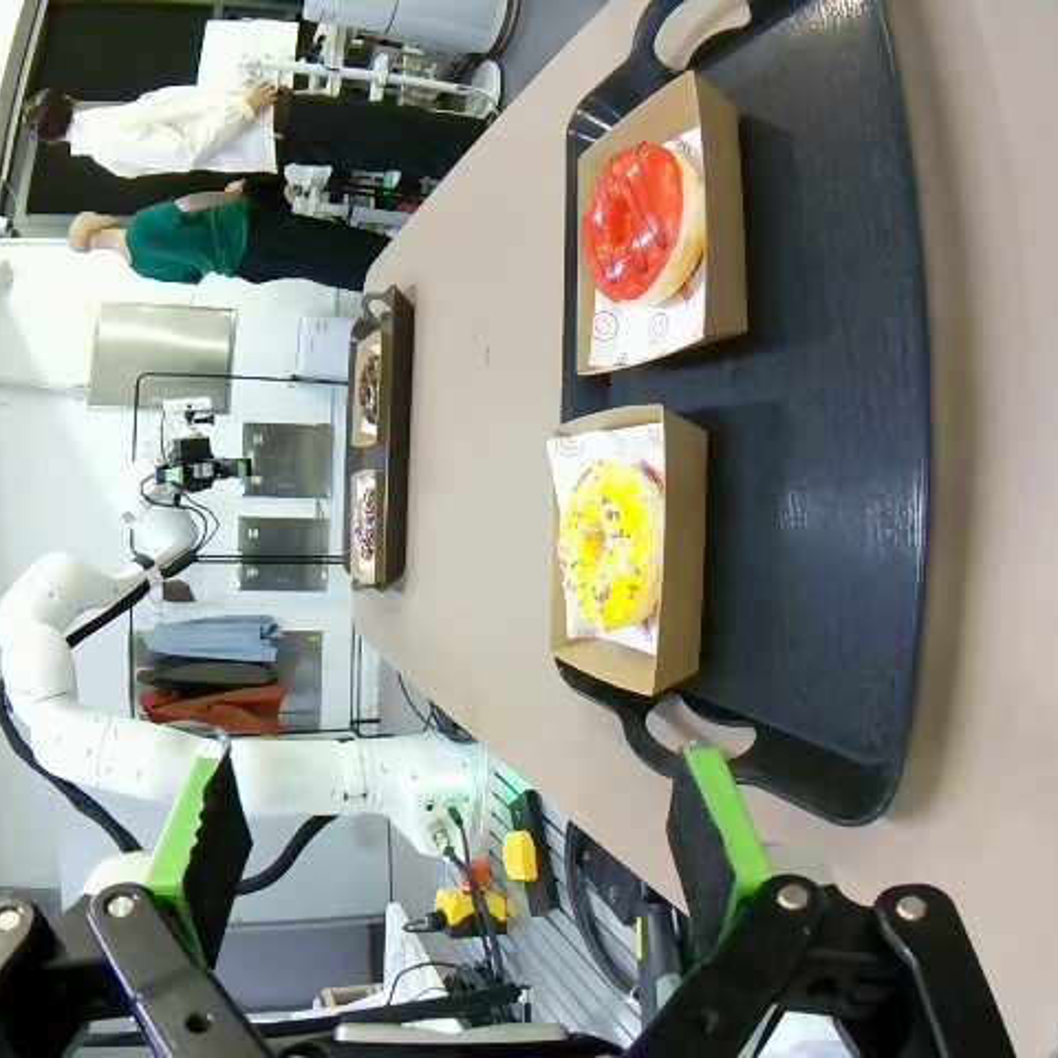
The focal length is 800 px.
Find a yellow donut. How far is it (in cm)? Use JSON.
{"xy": [609, 527], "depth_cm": 41.7}
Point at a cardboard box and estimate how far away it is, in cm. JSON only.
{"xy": [635, 671], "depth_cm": 39.9}
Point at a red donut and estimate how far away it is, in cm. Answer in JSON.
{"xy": [644, 219], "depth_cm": 37.4}
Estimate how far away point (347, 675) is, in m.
4.465
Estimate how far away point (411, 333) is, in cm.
95.4
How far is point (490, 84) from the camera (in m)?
2.939
